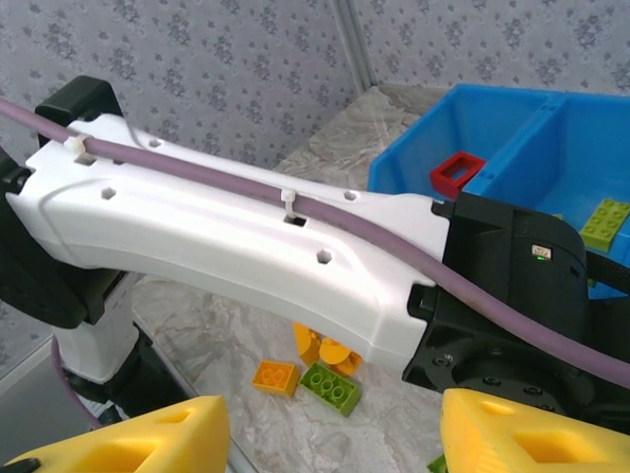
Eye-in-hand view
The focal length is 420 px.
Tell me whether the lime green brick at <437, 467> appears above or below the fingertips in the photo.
below
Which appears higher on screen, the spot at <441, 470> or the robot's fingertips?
the robot's fingertips
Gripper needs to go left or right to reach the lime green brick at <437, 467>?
right
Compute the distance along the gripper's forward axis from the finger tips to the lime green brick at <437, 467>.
~6.9 in
